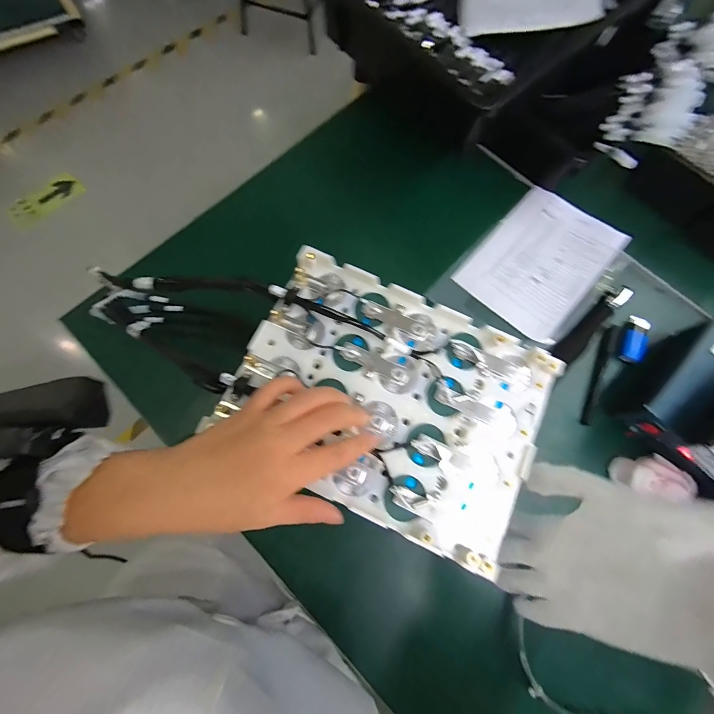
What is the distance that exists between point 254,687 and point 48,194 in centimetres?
253.2

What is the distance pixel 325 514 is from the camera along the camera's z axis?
227 millimetres

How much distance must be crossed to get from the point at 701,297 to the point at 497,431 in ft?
1.79

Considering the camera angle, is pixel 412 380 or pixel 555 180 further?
pixel 555 180

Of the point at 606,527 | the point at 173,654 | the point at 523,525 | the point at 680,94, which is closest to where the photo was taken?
the point at 173,654

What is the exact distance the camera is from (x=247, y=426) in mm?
222

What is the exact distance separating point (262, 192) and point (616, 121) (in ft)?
1.55

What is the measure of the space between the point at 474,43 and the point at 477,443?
1.600 feet

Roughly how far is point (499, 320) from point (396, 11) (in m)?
0.44

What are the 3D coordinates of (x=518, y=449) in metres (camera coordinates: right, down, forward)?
(0.127, 0.073, 0.277)

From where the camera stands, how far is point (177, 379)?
19.82 inches

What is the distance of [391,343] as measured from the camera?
288 mm

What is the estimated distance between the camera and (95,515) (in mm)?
193

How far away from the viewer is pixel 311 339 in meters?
0.29

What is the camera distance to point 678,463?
393 millimetres

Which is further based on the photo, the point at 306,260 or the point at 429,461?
the point at 306,260

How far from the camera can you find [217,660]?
0.21m

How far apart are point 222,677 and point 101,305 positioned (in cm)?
37.1

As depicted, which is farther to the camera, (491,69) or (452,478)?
(491,69)

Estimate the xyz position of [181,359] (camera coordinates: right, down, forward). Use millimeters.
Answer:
(-246, 4, 493)

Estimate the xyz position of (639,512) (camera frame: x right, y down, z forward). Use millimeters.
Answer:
(171, 94, 213)

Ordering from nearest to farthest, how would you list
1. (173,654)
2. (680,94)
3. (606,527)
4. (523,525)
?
(173,654), (606,527), (523,525), (680,94)

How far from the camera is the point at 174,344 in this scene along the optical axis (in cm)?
47.6
